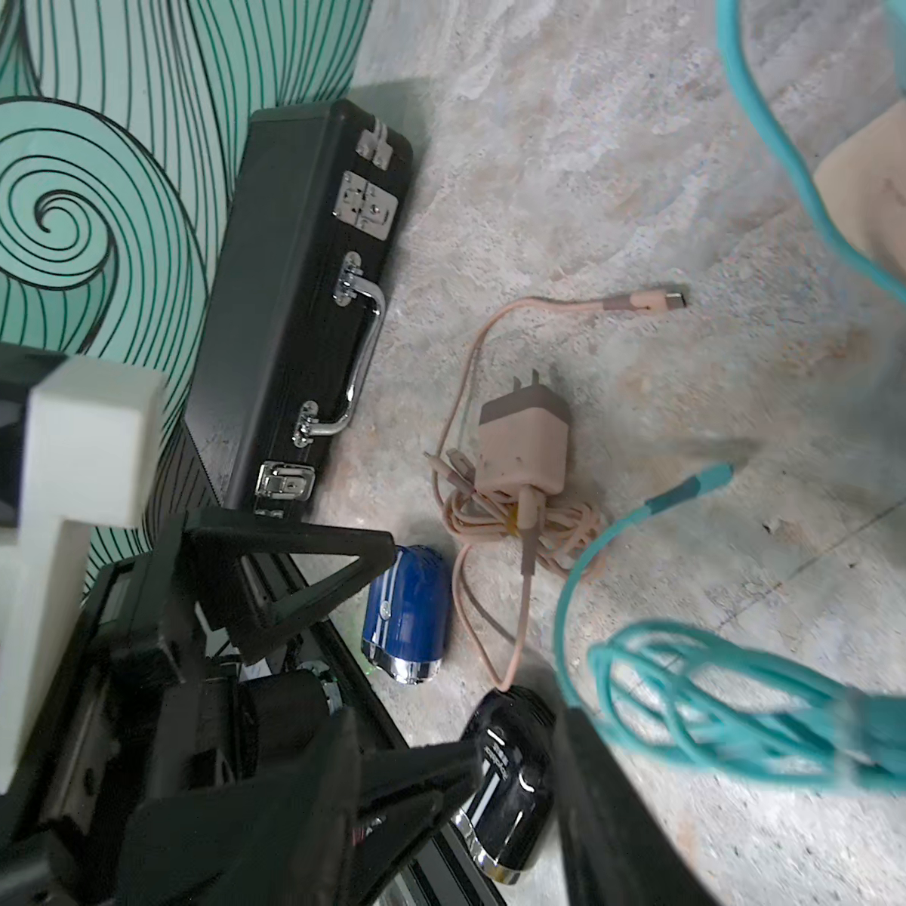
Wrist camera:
> Width of the blue shaver greater than 2.1 centimetres? (yes/no)
Yes
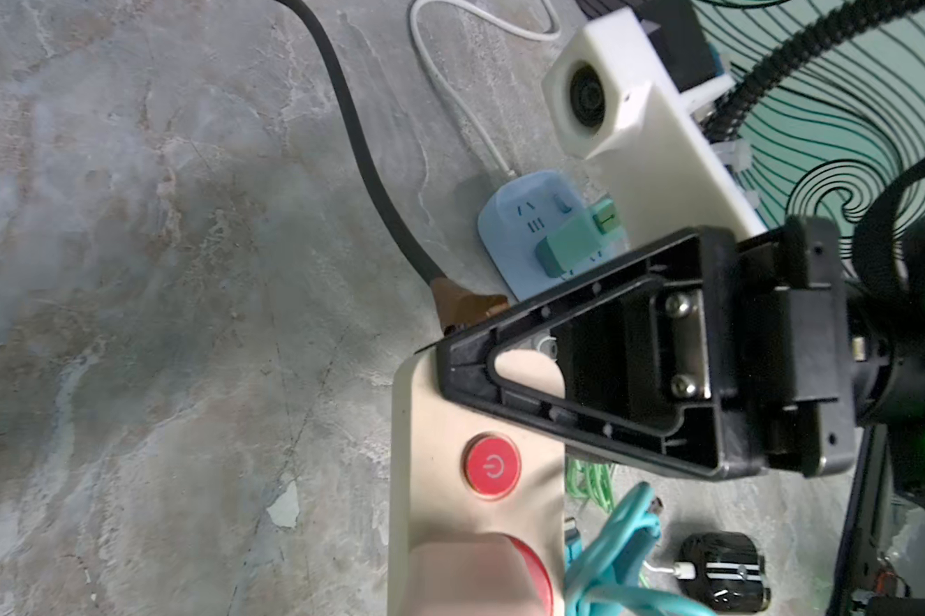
> Width of the red power button greater than 4 centimetres? (yes/no)
No
